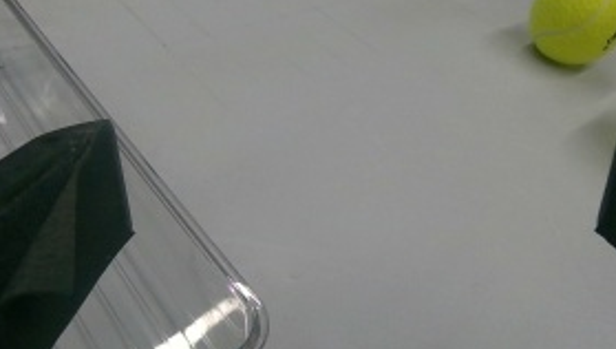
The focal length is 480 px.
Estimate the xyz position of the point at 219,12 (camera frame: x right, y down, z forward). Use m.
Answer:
(-0.061, -0.114, 0.340)

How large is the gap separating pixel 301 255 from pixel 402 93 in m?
0.140

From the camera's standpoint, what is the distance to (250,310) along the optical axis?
4.13 inches

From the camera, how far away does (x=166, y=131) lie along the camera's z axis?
0.820 ft

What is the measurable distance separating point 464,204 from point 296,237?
0.088m

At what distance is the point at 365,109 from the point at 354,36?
0.273 feet

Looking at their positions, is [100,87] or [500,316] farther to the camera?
[100,87]

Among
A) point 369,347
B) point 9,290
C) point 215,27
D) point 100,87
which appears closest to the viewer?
point 9,290

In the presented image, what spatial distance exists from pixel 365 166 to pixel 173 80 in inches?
4.80

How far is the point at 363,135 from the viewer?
26.5cm

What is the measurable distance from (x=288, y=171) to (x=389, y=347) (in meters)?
0.098

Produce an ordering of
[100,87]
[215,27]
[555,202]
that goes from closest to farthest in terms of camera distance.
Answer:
1. [555,202]
2. [100,87]
3. [215,27]

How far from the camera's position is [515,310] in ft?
0.649

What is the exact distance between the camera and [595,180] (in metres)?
0.263

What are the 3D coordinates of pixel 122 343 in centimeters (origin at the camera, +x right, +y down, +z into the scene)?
(-6.4, 5.9, 17.2)

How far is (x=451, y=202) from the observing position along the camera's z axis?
0.778 ft

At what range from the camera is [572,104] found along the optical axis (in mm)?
314

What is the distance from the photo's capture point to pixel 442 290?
20.1 cm

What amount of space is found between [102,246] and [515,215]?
209mm

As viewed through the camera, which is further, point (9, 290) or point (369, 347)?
point (369, 347)

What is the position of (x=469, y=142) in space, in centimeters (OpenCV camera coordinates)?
(9.4, -1.9, 27.2)

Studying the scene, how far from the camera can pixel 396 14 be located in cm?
37.2

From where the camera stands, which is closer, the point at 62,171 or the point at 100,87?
the point at 62,171
